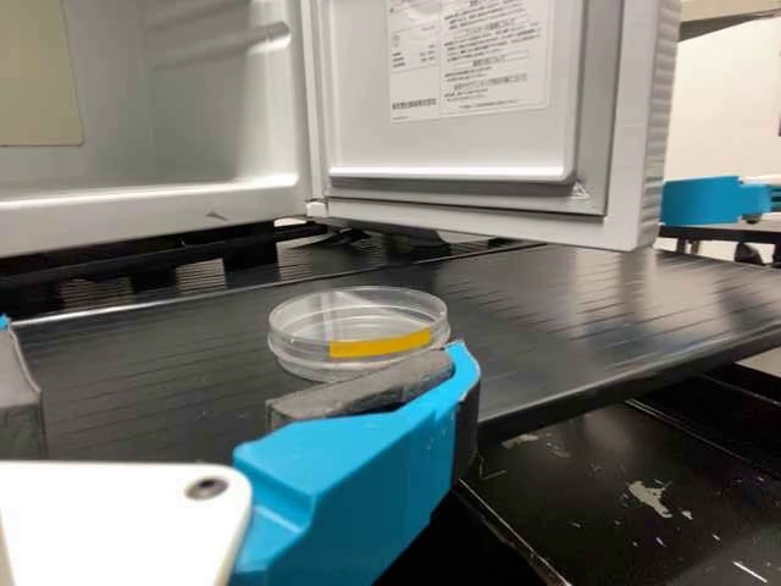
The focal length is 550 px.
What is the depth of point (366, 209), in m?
0.51
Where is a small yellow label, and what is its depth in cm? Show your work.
Pixel: (359, 348)
Edge pixels: (329, 352), (431, 338)
Span in pixels = sqrt((431 - 329)^2 + (352 - 338)^2) = 103 px
True span ≈ 4.8 cm
Depth = focal length * true span / span in pixels = 550 * 4.8 / 103 = 25.6 cm
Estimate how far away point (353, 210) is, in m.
0.53
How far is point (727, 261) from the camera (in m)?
0.46
